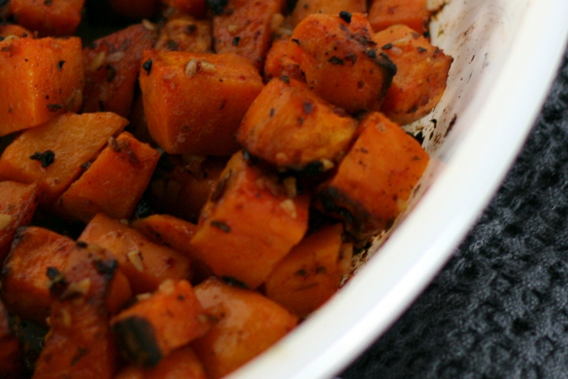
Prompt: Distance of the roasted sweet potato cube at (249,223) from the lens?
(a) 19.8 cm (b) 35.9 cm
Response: a

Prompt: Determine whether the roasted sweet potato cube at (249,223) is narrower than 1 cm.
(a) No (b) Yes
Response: a

